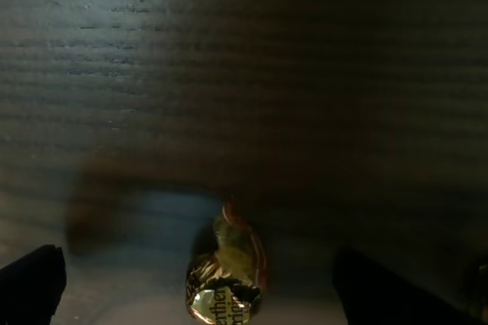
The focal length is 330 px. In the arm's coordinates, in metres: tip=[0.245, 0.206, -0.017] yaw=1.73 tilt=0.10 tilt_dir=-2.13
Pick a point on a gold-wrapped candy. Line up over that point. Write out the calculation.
Gold-wrapped candy: pixel (226, 272)
Where the gripper would land: (204, 249)
Offset right in the picture ≈ 0.007 m
Offset up in the picture ≈ 0.005 m, ignoring height (the point only appears below the landing spot because of the viewpoint)
Picture right, in the arm's axes = (cos(yaw), sin(yaw)) = (cos(1.73), sin(1.73)) = (-0.159, 0.987)
Picture up, in the arm's axes = (-sin(yaw), cos(yaw)) = (-0.987, -0.159)
Move = offset right * picture right + offset up * picture up = 0.007 * (-0.159, 0.987) + 0.005 * (-0.987, -0.159) = (-0.006, 0.006) m
Target = tip + move = (0.245, 0.206) + (-0.006, 0.006) = (0.239, 0.212) m
Length of the move = sqrt((-0.006)^2 + 0.006^2) = 0.008 m
Lined up to begin with (within 0.02 m)? 0.008 < 0.02, so yes
